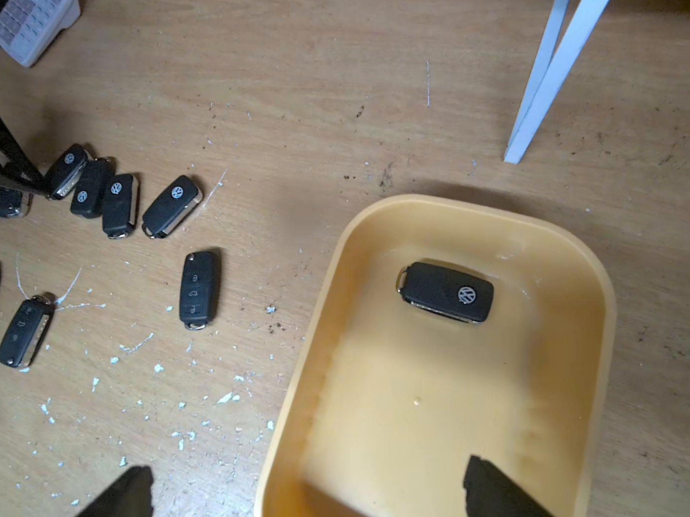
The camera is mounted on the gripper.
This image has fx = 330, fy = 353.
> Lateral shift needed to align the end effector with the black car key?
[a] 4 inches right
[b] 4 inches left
[a] 4 inches right
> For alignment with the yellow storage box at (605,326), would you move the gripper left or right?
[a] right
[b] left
[a] right
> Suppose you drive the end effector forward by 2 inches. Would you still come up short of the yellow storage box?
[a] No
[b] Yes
[b] Yes
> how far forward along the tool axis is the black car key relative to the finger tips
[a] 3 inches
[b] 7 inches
[b] 7 inches
